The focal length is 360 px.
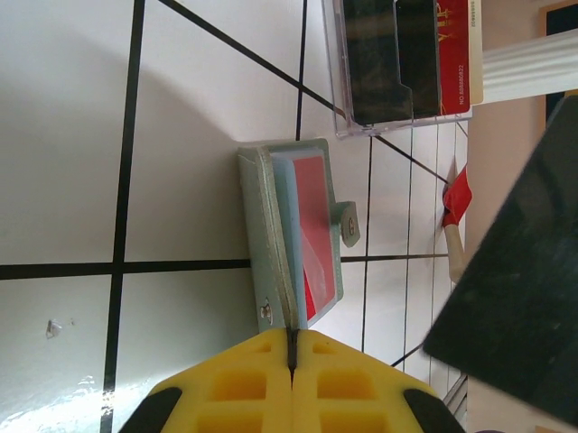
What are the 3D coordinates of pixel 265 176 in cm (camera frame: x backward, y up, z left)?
(-8.6, 1.0, 0.5)

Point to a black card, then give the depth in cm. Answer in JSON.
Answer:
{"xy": [387, 54], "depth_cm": 22.1}

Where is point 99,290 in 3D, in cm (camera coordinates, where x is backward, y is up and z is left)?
(-11.5, -2.3, 6.1)

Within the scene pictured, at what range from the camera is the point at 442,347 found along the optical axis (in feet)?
0.369

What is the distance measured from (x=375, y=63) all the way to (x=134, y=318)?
0.200m

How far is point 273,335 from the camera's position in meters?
0.086

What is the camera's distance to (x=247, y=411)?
0.058 meters

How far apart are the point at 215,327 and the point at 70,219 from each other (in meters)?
0.075

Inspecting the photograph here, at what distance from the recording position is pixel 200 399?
6.1 cm

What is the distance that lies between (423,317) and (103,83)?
0.394 meters

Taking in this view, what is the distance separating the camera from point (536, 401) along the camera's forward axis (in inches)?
4.23

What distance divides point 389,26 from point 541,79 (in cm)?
26.5

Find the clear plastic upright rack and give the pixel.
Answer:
[341,82]

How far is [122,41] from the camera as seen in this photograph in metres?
0.120

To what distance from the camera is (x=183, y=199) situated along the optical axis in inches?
5.56

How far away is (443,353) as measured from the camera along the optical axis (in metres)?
0.113

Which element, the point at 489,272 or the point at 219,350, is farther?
the point at 219,350

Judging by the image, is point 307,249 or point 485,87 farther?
point 485,87

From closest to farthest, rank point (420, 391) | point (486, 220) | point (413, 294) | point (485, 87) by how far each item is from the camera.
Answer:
point (420, 391), point (413, 294), point (485, 87), point (486, 220)
